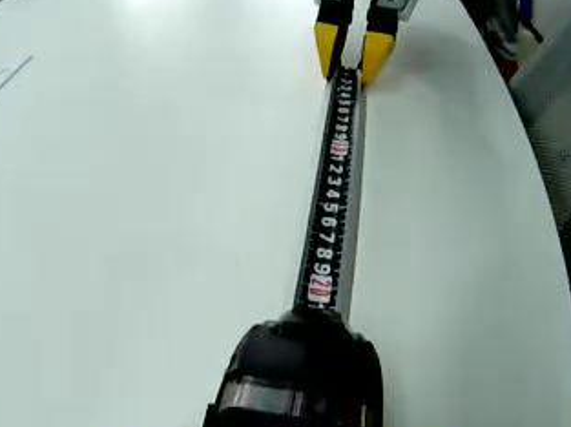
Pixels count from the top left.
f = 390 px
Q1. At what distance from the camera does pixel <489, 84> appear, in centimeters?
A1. Maybe 31.9 centimeters.

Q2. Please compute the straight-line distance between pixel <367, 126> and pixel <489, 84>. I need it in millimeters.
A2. Somewhere around 151 millimeters.

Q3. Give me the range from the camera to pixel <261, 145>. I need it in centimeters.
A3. Roughly 26.8 centimeters from the viewpoint.

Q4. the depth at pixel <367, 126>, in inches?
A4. Depth: 10.9 inches.

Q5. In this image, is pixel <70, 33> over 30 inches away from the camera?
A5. no

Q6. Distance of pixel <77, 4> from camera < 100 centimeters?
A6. yes

